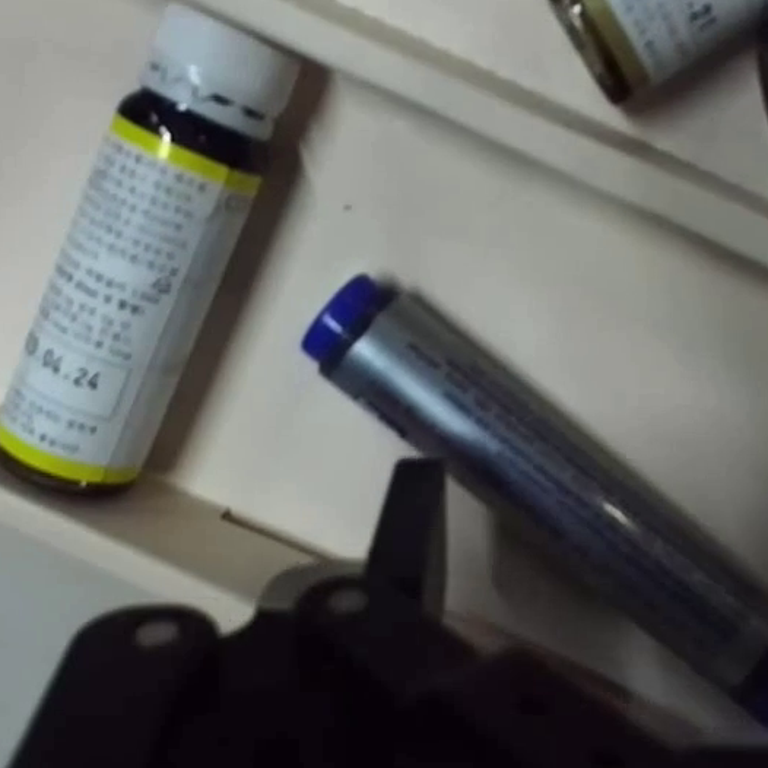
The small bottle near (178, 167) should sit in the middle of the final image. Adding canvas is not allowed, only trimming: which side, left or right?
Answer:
Right.
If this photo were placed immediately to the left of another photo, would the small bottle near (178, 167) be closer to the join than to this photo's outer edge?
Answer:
No.
